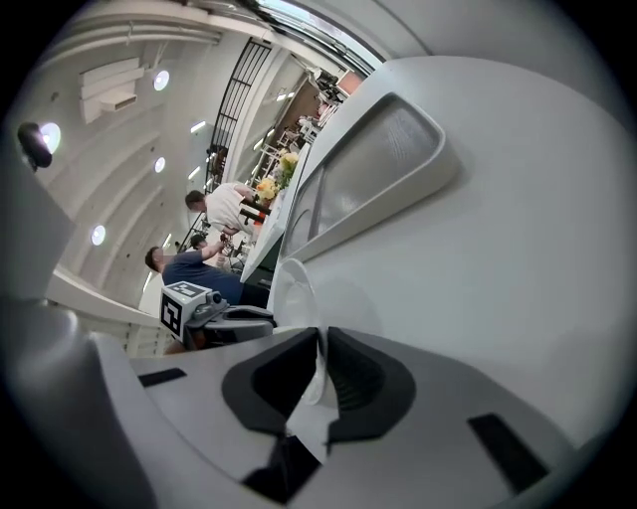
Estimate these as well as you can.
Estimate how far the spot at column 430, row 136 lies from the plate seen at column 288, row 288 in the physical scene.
Just about 21.6 cm.
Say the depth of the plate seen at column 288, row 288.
Estimated at 17.3 cm.
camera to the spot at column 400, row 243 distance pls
It's 12.0 cm away.
